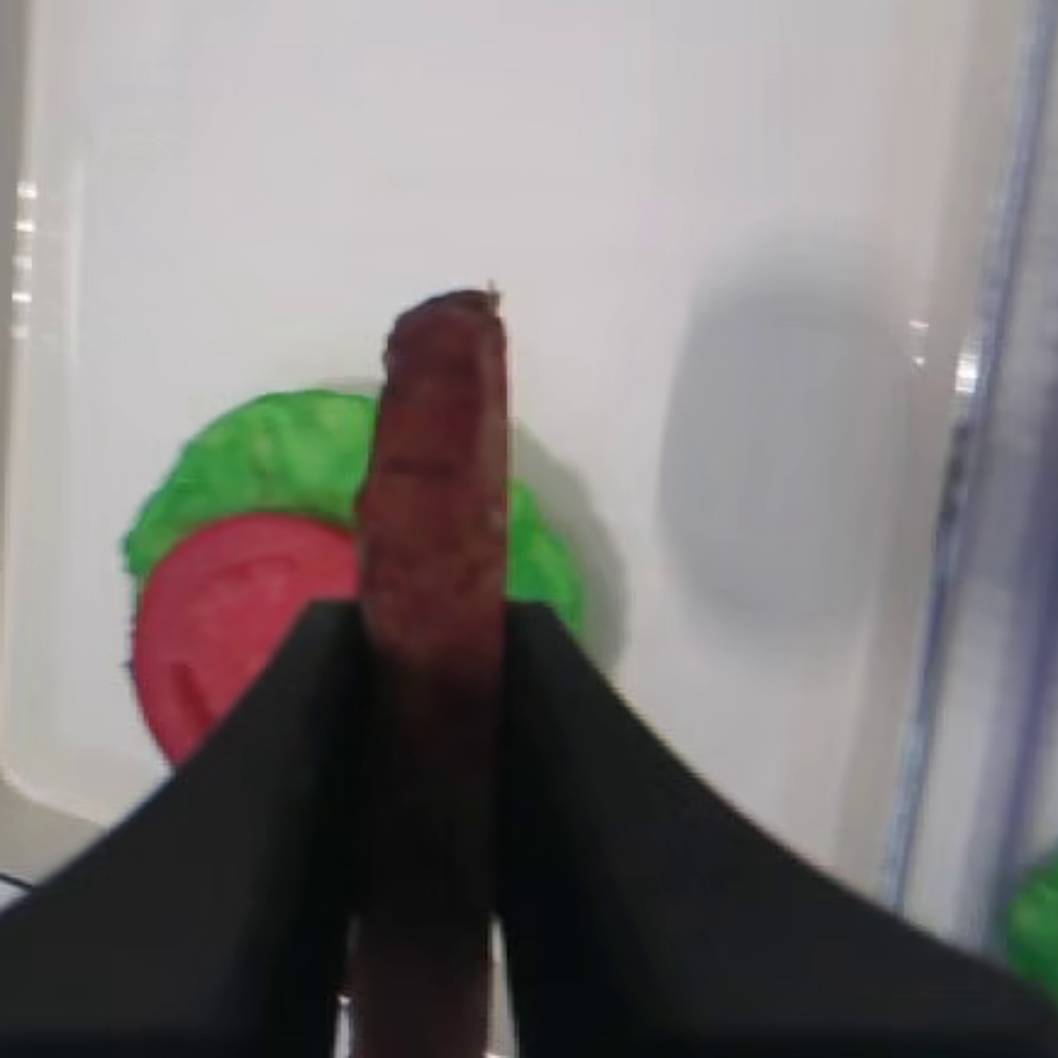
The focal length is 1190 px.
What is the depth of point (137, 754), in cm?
34.7
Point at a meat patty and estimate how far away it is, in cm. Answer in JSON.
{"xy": [435, 496], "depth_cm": 10.8}
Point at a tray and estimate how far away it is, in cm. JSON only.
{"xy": [691, 120], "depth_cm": 27.3}
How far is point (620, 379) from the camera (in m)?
0.28
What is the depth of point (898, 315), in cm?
26.5
